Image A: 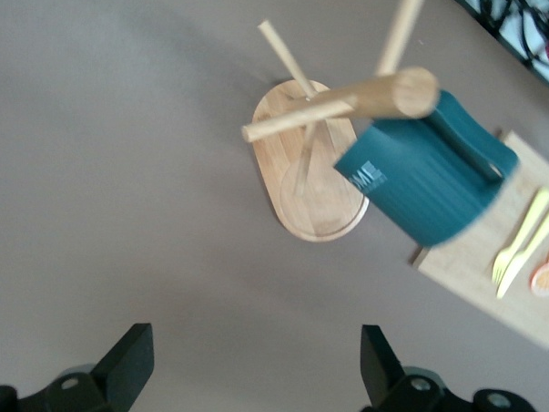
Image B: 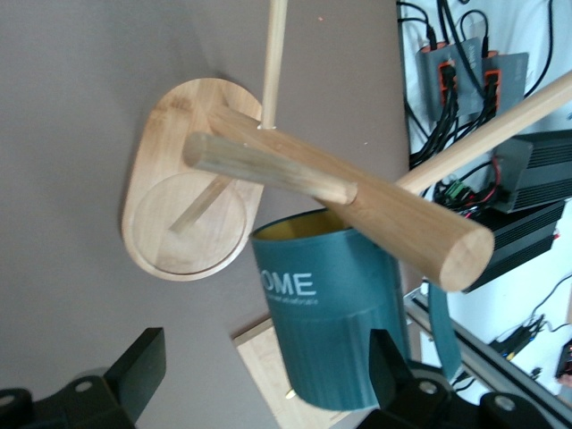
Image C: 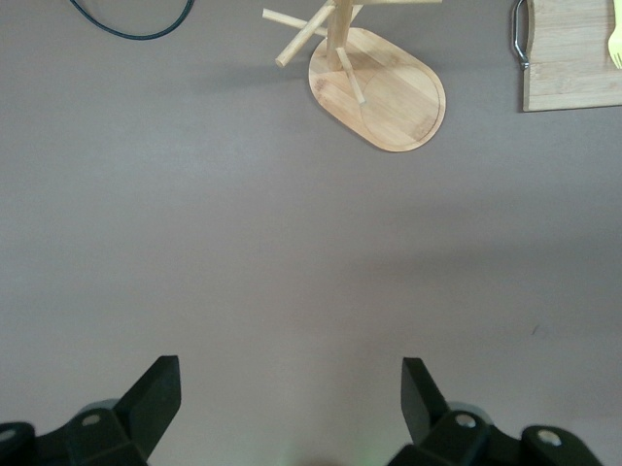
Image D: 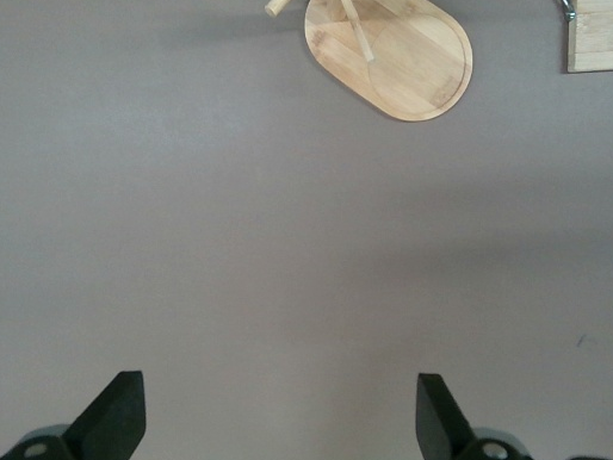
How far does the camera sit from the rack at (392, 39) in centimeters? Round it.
Roughly 56 cm
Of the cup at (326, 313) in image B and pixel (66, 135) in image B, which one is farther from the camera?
Pixel (66, 135) in image B
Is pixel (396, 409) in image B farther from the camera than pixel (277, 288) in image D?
No
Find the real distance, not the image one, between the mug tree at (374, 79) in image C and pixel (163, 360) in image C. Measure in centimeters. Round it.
Roughly 52 cm
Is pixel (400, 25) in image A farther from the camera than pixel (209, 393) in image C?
No
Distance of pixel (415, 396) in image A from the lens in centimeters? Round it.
Roughly 10 cm
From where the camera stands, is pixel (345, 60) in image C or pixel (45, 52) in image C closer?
Pixel (345, 60) in image C
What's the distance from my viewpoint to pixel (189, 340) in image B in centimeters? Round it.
Roughly 44 cm
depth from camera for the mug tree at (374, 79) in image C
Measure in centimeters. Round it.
Roughly 56 cm
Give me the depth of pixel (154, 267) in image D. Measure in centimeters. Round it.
Roughly 63 cm
